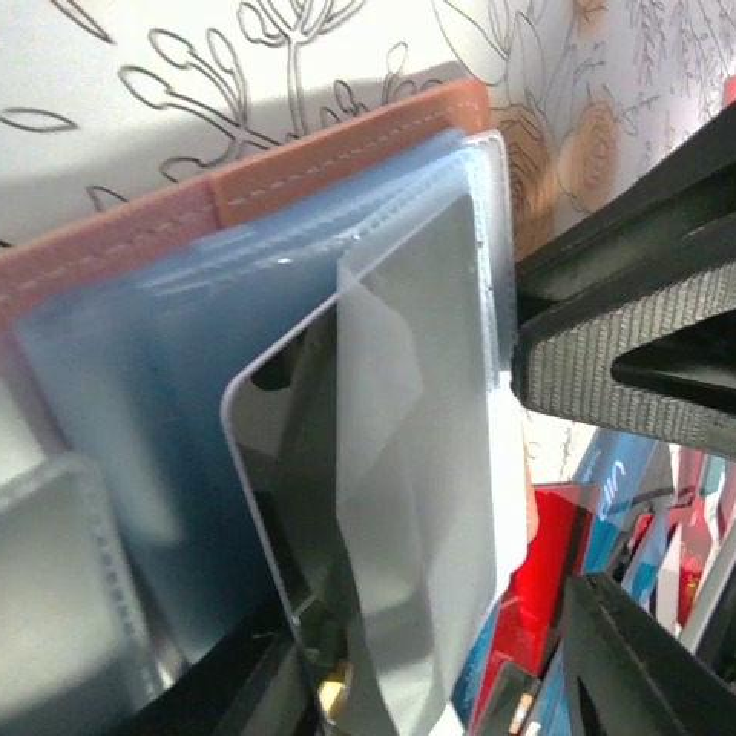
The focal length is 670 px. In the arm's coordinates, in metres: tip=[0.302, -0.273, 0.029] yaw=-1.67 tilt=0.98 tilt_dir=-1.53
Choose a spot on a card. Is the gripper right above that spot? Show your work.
Card: pixel (400, 462)
Where the gripper would land: (397, 581)
Gap right in the picture: about 0.002 m
Gap up in the picture: about 0.019 m
Picture right, in the arm's axes = (cos(yaw), sin(yaw)) = (cos(-1.67), sin(-1.67)) = (-0.099, -0.995)
Picture up, in the arm's axes = (-sin(yaw), cos(yaw)) = (0.995, -0.099)
Move = gap right * picture right + gap up * picture up = 0.002 * (-0.099, -0.995) + 0.019 * (0.995, -0.099) = (0.019, -0.004) m
Target = tip + move = (0.302, -0.273) + (0.019, -0.004) = (0.321, -0.277) m
Length of the move = sqrt(0.019^2 + (-0.004)^2) = 0.019 m
Lined up (within 0.02 m)? 0.019 < 0.02, so yes
